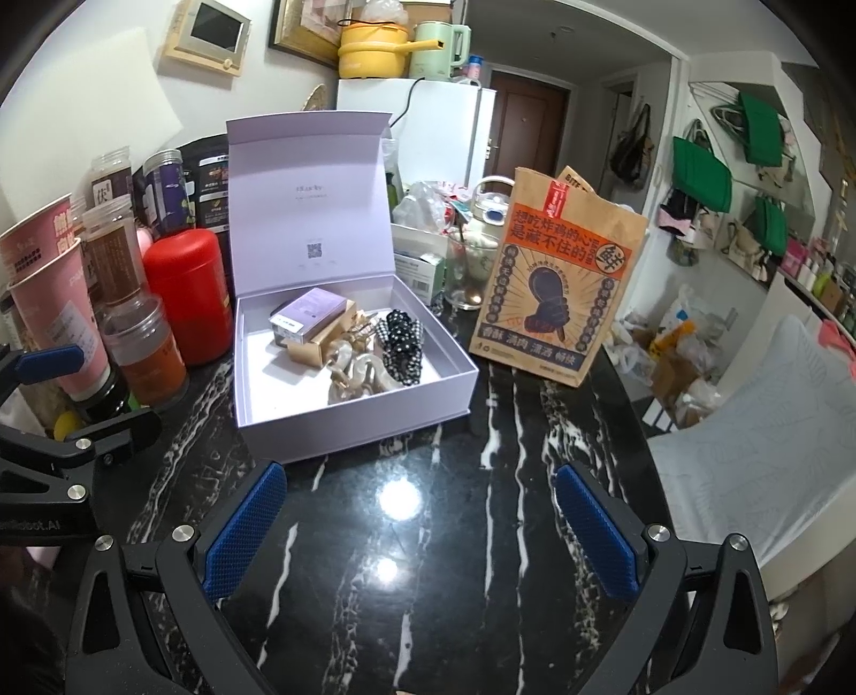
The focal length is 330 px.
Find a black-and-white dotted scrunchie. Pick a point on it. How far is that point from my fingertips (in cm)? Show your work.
Where the fingertips would meet: at (424, 455), depth ~ 12.9 cm
Black-and-white dotted scrunchie: at (399, 334), depth ~ 35.4 cm
Ahead = object depth - fingertip depth = 35.4 - 12.9 = 22.5 cm
Right of the fingertips ~ -2.4 cm
Down from the fingertips ~ -6.9 cm
Distance = sqrt(ahead**2 + right**2 + down**2) = sqrt(22.5**2 + (-2.4)**2 + (-6.9)**2) = 23.7 cm
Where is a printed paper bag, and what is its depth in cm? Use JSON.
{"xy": [566, 259], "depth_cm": 31.6}
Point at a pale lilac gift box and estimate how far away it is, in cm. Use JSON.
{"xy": [307, 182], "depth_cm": 37.7}
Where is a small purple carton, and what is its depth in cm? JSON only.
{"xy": [298, 319], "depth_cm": 34.1}
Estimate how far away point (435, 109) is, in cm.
80.5
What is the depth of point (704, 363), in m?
1.304
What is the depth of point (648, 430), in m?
1.161
